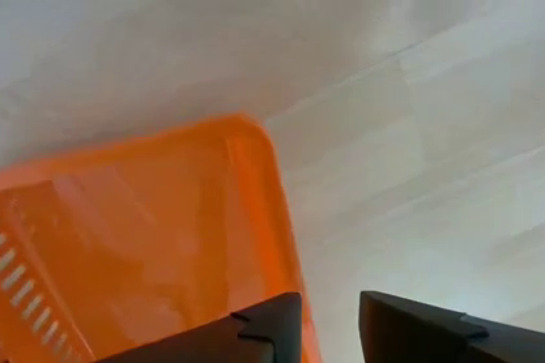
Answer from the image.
Left or right of the gripper: the orange basket at (52, 260)?
Answer: Left
What's the distance from my viewpoint to the orange basket at (52, 260)?
Answer: Approx. 17.1cm
